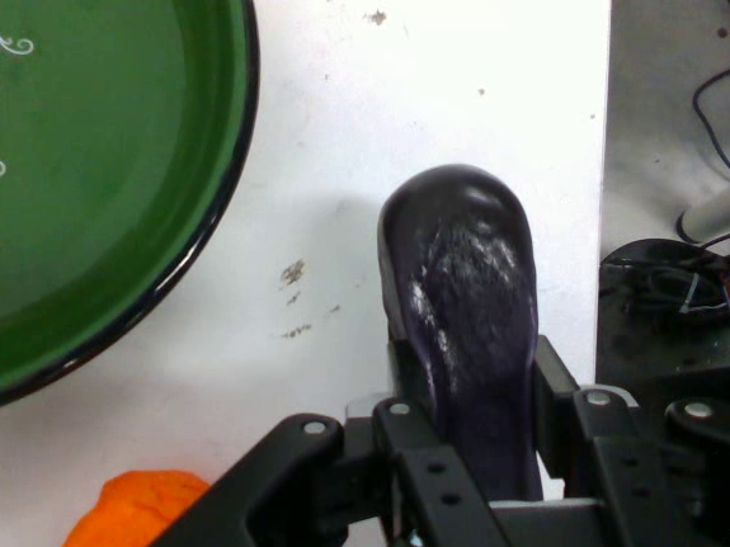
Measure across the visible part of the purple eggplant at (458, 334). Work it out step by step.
Real size ≈ 3.4 cm
Opposite edges: (392, 340), (537, 329)
Size in the image = √((537 - 392)² + (340 - 329)²) = 145 px
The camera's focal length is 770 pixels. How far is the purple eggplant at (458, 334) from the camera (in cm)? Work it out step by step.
Distance = focal length × real size / size in the image = 770 × 3.4 / 145 = 18.1 cm
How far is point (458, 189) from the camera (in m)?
0.184
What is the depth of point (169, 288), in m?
0.234
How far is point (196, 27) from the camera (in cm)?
25.8
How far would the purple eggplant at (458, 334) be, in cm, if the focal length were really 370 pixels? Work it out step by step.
Distance = focal length × real size / size in the image = 370 × 3.4 / 145 = 8.7 cm
